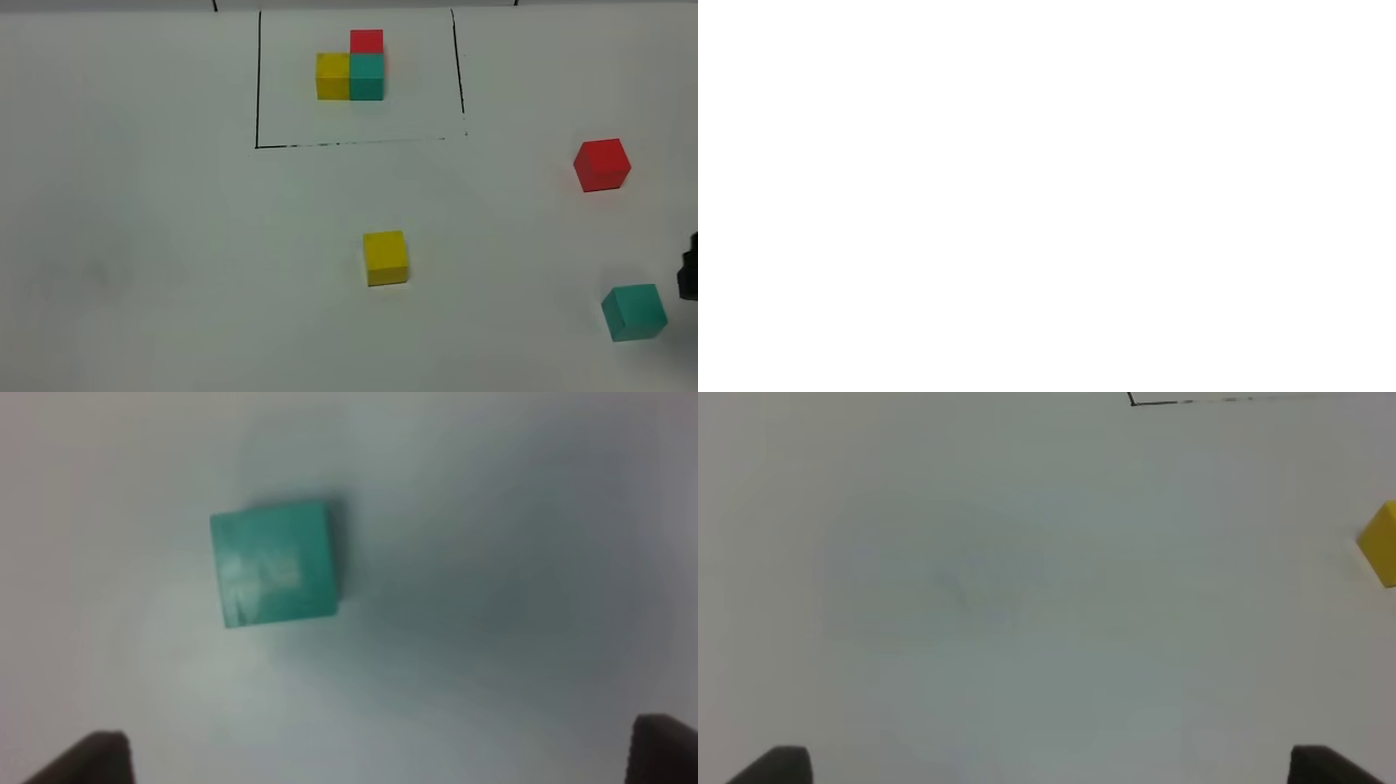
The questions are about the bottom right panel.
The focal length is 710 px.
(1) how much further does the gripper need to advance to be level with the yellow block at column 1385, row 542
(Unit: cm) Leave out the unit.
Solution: 30.8
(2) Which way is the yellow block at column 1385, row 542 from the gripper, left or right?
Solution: right
